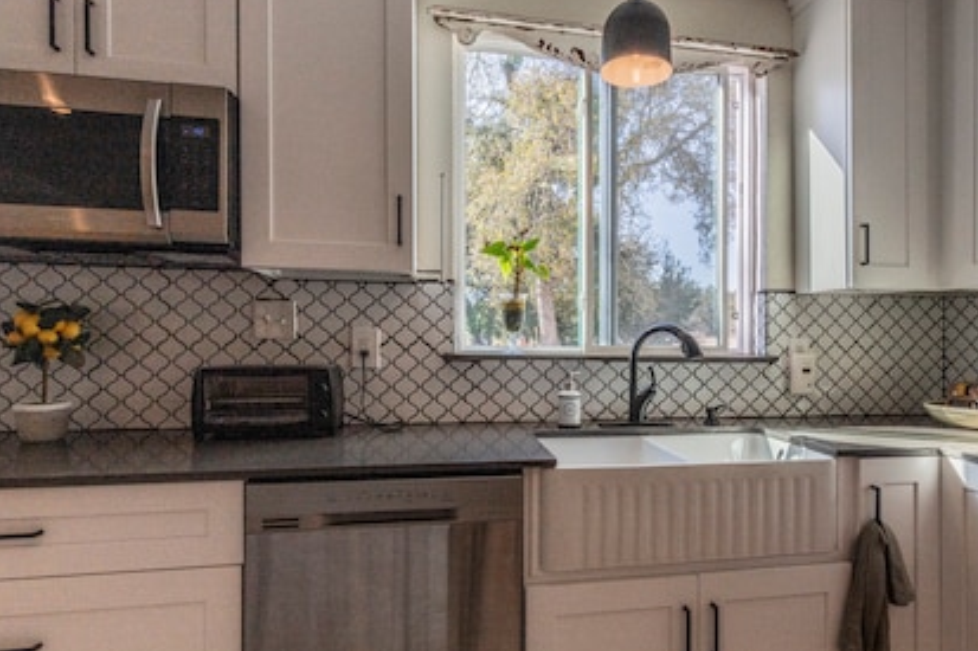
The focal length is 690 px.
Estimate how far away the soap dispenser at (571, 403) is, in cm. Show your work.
Endpoints: (569, 371), (569, 428)
Real size: about 18.0 cm
Size in pixels = 428 - 371 = 57 px
Depth = focal length * real size / size in pixels = 690 * 18.0 / 57 = 217.9 cm
